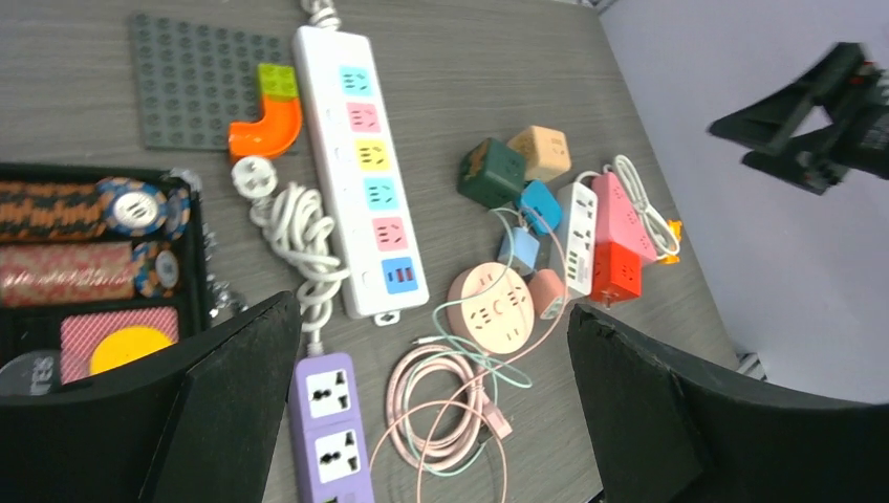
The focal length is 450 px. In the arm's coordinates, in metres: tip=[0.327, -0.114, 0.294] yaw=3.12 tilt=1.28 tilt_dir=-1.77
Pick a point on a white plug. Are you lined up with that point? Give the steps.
White plug: pixel (255, 176)
Where the gripper would land if it went straight down: (264, 378)
Gap right in the picture ~ -0.037 m
Gap up in the picture ~ 0.157 m
Picture right, in the arm's axes = (cos(yaw), sin(yaw)) = (cos(3.12), sin(3.12)) = (-1.000, 0.022)
Picture up, in the arm's axes = (-sin(yaw), cos(yaw)) = (-0.022, -1.000)
Move = gap right * picture right + gap up * picture up = -0.037 * (-1.000, 0.022) + 0.157 * (-0.022, -1.000) = (0.034, -0.158) m
New position = tip + move = (0.327, -0.114) + (0.034, -0.158) = (0.361, -0.272) m
Distance to move = sqrt(0.034**2 + (-0.158)**2) = 0.162 m
Lined up (within 0.02 m)? 0.162 >= 0.02, so no
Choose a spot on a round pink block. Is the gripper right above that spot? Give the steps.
Round pink block: pixel (490, 307)
Where the gripper would land if it went straight down: (264, 378)
Gap right in the picture ~ 0.216 m
Gap up in the picture ~ 0.084 m
Picture right, in the arm's axes = (cos(yaw), sin(yaw)) = (cos(3.12), sin(3.12)) = (-1.000, 0.022)
Picture up, in the arm's axes = (-sin(yaw), cos(yaw)) = (-0.022, -1.000)
Move = gap right * picture right + gap up * picture up = 0.216 * (-1.000, 0.022) + 0.084 * (-0.022, -1.000) = (-0.218, -0.079) m
New position = tip + move = (0.327, -0.114) + (-0.218, -0.079) = (0.109, -0.193) m
Distance to move = sqrt((-0.218)**2 + (-0.079)**2) = 0.232 m
Lined up (within 0.02 m)? 0.232 >= 0.02, so no
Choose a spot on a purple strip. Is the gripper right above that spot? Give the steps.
Purple strip: pixel (329, 435)
Where the gripper would land if it went straight down: (264, 378)
Gap right in the picture ~ 0.051 m
Gap up in the picture ~ -0.043 m
Picture right, in the arm's axes = (cos(yaw), sin(yaw)) = (cos(3.12), sin(3.12)) = (-1.000, 0.022)
Picture up, in the arm's axes = (-sin(yaw), cos(yaw)) = (-0.022, -1.000)
Move = gap right * picture right + gap up * picture up = 0.051 * (-1.000, 0.022) + (-0.043) * (-0.022, -1.000) = (-0.050, 0.044) m
New position = tip + move = (0.327, -0.114) + (-0.050, 0.044) = (0.277, -0.070) m
Distance to move = sqrt((-0.050)**2 + 0.044**2) = 0.067 m
Lined up (within 0.02 m)? 0.067 >= 0.02, so no
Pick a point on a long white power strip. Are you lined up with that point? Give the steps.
Long white power strip: pixel (362, 168)
Where the gripper would land if it went straight down: (264, 378)
Gap right in the picture ~ 0.060 m
Gap up in the picture ~ 0.202 m
Picture right, in the arm's axes = (cos(yaw), sin(yaw)) = (cos(3.12), sin(3.12)) = (-1.000, 0.022)
Picture up, in the arm's axes = (-sin(yaw), cos(yaw)) = (-0.022, -1.000)
Move = gap right * picture right + gap up * picture up = 0.060 * (-1.000, 0.022) + 0.202 * (-0.022, -1.000) = (-0.064, -0.201) m
New position = tip + move = (0.327, -0.114) + (-0.064, -0.201) = (0.263, -0.315) m
Distance to move = sqrt((-0.064)**2 + (-0.201)**2) = 0.211 m
Lined up (within 0.02 m)? 0.211 >= 0.02, so no
